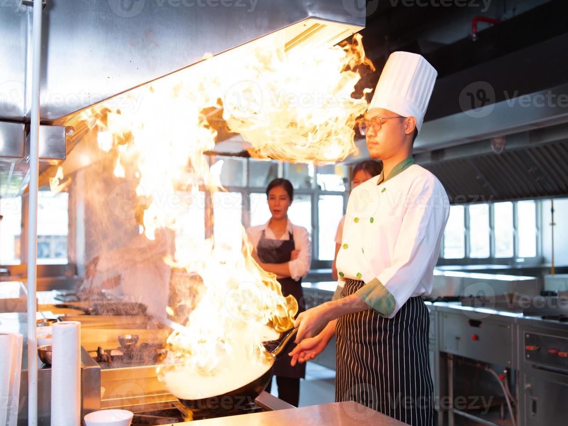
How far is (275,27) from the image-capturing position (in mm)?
1352

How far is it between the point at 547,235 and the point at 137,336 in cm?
1101

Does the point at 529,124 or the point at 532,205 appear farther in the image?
the point at 532,205

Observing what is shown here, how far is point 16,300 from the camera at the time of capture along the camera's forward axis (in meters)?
3.31

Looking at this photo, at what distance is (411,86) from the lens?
197 centimetres

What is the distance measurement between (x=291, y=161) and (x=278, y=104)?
2.18 feet

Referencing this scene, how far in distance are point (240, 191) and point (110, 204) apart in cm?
446

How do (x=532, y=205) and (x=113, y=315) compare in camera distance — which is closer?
(x=113, y=315)

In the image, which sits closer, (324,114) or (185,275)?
(324,114)

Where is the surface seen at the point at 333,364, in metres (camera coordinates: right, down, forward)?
(0.55, 1.69, 5.91)

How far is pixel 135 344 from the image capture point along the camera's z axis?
2.18 m

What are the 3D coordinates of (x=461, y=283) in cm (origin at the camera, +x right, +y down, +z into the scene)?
(172, 68, 513)

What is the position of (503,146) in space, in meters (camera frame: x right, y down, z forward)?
(1.57, -0.48, 3.78)

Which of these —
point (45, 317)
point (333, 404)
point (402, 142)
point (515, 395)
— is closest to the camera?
point (333, 404)

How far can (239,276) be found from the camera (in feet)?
7.08

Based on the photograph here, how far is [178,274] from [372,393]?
1.92 m

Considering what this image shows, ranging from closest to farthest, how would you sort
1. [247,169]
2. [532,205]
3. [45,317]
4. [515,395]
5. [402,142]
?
[402,142], [45,317], [515,395], [247,169], [532,205]

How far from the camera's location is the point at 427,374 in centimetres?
186

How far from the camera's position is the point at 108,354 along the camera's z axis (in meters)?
2.03

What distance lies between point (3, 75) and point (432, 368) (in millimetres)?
3987

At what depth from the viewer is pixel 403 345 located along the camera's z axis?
6.01ft

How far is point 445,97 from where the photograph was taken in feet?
11.2

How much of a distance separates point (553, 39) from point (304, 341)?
86.7 inches
